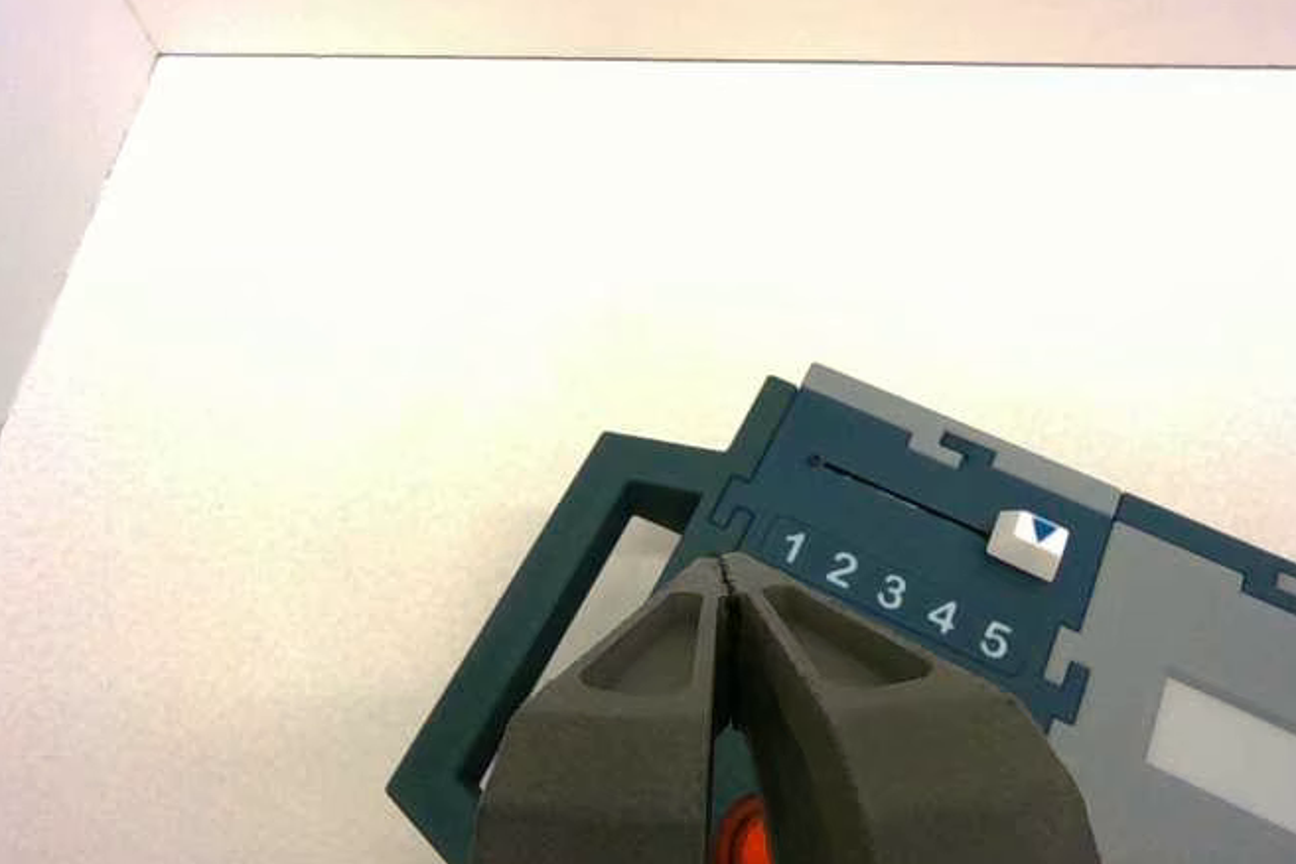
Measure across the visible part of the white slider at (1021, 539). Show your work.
True span ≈ 1.8 cm
Opposite edges: (995, 527), (1061, 557)
Span in the image = sqrt((1061 - 995)^2 + (557 - 527)^2) = 72 px
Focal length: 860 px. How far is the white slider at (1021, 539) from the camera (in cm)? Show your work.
Depth = focal length * true span / span in the image = 860 * 1.8 / 72 = 21.5 cm
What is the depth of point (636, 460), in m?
0.258
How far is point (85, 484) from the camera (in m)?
0.361
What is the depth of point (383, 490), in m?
0.355
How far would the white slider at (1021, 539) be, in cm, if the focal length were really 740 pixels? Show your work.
Depth = focal length * true span / span in the image = 740 * 1.8 / 72 = 18.5 cm
